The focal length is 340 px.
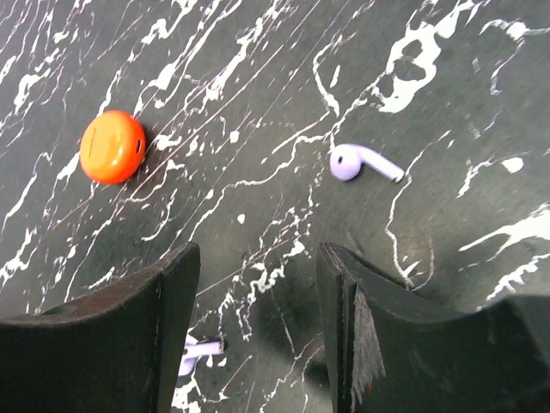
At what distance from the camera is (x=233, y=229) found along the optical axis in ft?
0.61

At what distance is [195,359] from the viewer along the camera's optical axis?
0.591ft

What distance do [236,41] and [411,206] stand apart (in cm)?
14.6

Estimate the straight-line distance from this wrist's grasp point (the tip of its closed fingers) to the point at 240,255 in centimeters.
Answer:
3.4

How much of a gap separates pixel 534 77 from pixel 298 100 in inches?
4.06

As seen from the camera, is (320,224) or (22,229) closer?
(320,224)

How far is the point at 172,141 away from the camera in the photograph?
0.718ft

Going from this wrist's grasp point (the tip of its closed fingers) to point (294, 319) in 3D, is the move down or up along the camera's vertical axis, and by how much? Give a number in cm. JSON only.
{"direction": "down", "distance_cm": 3.6}

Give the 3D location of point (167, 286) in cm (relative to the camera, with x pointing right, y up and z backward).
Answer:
(-3.2, -2.3, -10.0)

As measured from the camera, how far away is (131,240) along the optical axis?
0.722 ft

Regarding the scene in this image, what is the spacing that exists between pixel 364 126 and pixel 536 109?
2.65 inches

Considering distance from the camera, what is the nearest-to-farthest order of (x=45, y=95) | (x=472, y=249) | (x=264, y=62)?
1. (x=472, y=249)
2. (x=264, y=62)
3. (x=45, y=95)

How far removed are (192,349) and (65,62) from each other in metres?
0.28

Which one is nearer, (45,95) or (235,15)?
(235,15)

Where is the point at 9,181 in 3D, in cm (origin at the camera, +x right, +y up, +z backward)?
(-24.3, 2.5, -30.4)

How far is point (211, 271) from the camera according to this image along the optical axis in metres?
0.19

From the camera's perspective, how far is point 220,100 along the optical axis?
0.21m

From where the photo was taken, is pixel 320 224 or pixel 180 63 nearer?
pixel 320 224

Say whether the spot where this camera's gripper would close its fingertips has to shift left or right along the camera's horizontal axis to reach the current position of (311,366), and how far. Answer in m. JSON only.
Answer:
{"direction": "right", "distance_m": 0.025}

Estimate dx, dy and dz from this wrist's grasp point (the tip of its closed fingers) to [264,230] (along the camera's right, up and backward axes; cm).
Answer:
(0.2, 0.6, -2.8)

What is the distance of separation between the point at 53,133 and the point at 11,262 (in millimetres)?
114

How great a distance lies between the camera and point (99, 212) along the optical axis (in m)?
0.24

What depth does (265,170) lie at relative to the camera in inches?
7.21

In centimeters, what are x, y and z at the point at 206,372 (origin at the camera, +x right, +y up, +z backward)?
(-3.7, -8.6, -17.8)

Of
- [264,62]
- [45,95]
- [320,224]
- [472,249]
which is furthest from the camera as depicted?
[45,95]

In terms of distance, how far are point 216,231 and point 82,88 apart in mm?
189

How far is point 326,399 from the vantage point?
0.15 m
